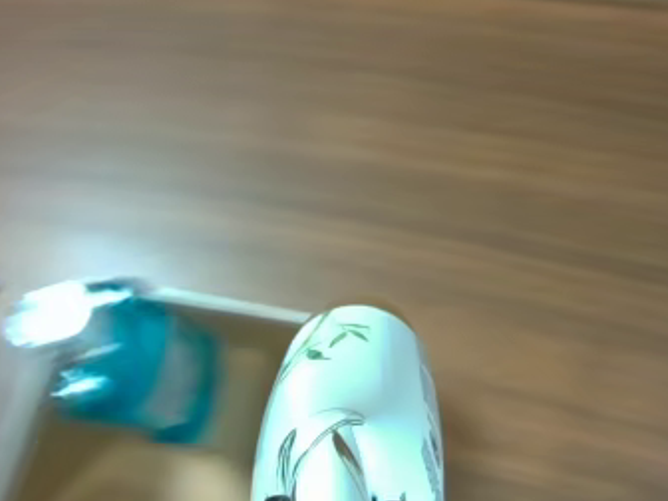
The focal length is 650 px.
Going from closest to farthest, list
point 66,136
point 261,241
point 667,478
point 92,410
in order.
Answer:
point 92,410 → point 667,478 → point 261,241 → point 66,136

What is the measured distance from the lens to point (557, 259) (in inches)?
17.56

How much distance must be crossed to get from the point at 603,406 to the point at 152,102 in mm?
439

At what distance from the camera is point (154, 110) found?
0.573m

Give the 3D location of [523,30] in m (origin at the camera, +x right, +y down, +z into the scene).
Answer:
(0.155, -0.178, 0.532)

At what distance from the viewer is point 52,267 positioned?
0.524 m

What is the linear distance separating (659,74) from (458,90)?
0.152 m

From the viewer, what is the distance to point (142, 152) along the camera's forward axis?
1.823 feet

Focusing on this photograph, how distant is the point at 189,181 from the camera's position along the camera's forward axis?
1.749 ft

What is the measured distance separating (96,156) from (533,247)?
1.217ft

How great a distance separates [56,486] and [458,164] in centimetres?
35.5

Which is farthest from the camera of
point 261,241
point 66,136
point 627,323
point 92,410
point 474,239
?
point 66,136

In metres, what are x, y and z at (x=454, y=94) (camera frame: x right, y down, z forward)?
(0.096, -0.123, 0.519)

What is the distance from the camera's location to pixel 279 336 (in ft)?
1.330

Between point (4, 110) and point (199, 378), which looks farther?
point (4, 110)

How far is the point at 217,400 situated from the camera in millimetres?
441

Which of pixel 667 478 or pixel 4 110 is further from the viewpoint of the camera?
pixel 4 110

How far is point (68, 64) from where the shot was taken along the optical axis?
61.6 centimetres

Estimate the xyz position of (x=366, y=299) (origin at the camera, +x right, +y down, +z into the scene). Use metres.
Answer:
(0.024, 0.035, 0.461)

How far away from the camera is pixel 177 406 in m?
0.390

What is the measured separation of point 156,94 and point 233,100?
7.5cm

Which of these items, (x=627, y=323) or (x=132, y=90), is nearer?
(x=627, y=323)

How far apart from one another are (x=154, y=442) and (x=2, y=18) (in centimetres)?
47.0
